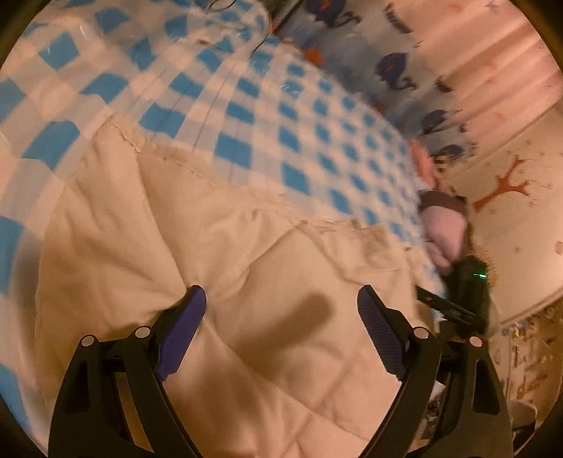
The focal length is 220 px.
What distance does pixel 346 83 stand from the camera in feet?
2.71

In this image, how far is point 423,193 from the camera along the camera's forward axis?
0.87 m

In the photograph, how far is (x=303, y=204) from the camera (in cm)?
32.4

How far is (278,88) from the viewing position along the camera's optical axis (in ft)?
1.53

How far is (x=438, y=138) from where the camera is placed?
3.467ft

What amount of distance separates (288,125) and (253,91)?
0.11m

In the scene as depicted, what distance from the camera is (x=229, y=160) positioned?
272mm

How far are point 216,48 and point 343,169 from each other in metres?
0.42

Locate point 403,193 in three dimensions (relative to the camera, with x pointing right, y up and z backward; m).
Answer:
(0.467, 0.135, -0.717)

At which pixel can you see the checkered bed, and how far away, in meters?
(246, 112), 0.356 meters

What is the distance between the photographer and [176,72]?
0.26 meters

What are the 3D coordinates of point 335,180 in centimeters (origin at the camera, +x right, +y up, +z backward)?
(11.7, 10.2, -44.1)

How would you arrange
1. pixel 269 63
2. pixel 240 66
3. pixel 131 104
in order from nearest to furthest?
pixel 131 104, pixel 240 66, pixel 269 63

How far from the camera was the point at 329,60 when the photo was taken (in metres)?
0.72

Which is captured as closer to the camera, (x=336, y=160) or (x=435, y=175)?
(x=336, y=160)

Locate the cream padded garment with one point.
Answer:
(218,247)

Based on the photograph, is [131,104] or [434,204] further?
[434,204]

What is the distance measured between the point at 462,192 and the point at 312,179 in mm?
1761

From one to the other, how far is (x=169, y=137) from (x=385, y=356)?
28.8 centimetres
